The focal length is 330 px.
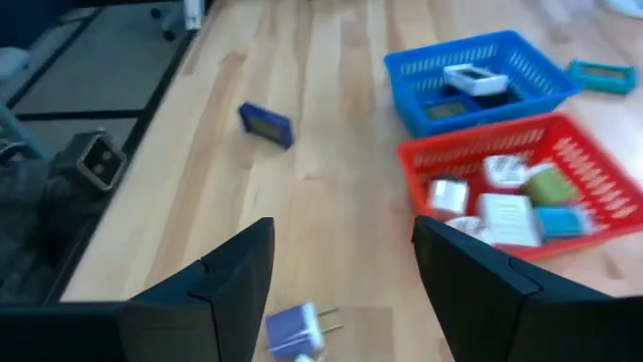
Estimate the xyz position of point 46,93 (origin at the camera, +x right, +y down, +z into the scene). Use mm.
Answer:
(-1493, -478, 1760)

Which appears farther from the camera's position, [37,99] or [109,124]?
[37,99]

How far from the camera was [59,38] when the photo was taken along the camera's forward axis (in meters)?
2.130

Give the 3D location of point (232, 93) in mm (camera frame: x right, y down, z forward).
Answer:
(-115, -114, 424)

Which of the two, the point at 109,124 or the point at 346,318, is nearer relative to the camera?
the point at 346,318

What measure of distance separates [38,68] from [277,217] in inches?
94.62

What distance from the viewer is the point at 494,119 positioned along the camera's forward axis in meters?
0.296

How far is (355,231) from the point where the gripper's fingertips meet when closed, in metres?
0.186

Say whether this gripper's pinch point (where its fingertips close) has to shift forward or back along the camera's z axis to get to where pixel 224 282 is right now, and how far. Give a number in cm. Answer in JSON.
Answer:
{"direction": "back", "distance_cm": 4.5}

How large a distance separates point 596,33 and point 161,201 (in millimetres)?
585

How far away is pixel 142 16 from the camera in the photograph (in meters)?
2.213

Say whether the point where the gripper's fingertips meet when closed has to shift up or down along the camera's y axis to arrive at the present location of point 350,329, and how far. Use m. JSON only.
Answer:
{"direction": "down", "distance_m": 0.093}

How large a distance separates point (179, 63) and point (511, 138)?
1.454 ft

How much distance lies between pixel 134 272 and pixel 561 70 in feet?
1.427

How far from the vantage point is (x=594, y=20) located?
453mm

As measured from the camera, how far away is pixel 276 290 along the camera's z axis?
0.267 m

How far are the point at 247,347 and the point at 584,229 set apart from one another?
0.271 metres

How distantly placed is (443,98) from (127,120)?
1613 mm

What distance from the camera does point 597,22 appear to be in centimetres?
45.1

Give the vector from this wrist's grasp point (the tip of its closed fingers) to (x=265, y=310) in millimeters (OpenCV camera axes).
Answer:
(-54, 84, 148)

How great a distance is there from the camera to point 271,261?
0.324 feet

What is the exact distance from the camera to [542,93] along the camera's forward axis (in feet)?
1.073

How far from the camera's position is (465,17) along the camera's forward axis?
0.487 metres

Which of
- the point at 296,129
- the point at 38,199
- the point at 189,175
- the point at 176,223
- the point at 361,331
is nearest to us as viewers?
the point at 361,331

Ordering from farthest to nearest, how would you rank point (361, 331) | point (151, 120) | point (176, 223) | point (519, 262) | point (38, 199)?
point (38, 199)
point (151, 120)
point (176, 223)
point (361, 331)
point (519, 262)

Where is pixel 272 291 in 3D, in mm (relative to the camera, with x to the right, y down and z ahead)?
(-39, 90, 267)

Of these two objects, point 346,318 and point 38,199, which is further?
point 38,199
